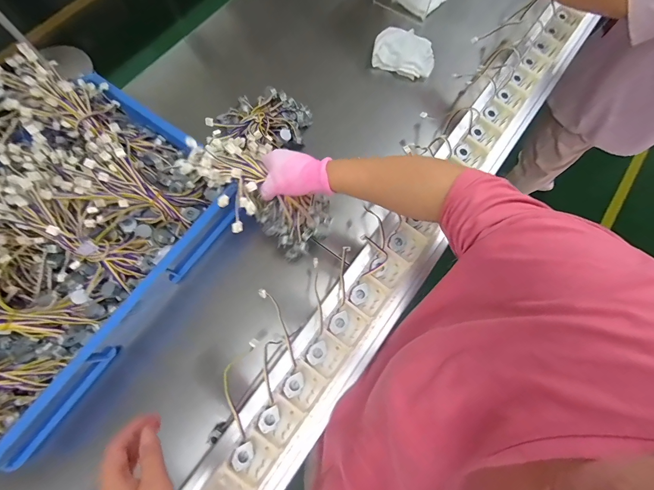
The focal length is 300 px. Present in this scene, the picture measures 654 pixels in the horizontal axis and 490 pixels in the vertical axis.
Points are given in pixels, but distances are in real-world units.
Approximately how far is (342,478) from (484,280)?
22.2 centimetres

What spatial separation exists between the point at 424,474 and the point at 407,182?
0.310 metres

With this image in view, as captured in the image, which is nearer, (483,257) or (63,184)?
(483,257)

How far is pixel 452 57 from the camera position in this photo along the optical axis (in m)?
1.057

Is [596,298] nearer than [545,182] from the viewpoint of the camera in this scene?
Yes

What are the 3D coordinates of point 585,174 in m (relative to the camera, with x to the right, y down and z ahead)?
(1.173, -0.320, 1.364)

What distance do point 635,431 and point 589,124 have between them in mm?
1012

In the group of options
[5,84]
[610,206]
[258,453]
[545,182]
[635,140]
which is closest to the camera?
[258,453]

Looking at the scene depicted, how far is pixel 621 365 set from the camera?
167 millimetres

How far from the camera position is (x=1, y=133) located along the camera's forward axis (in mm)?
509

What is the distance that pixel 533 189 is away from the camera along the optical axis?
46.60 inches

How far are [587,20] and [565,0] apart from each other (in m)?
0.098

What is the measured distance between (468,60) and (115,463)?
1.314m

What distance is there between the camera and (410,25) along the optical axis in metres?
0.821

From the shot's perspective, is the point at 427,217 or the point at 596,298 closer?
the point at 596,298

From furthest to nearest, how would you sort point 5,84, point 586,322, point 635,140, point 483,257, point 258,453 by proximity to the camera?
point 635,140 > point 5,84 > point 258,453 > point 483,257 > point 586,322

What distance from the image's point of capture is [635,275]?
19.0 centimetres

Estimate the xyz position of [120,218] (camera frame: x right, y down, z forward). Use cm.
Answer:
(-33.3, -4.4, 48.6)

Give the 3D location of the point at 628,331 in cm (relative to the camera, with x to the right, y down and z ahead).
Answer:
(17.3, 4.9, 17.3)

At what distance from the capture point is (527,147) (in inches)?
42.18

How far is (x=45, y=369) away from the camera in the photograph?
1.510 feet

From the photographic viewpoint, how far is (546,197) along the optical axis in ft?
5.021

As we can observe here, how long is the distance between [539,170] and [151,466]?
133.6cm
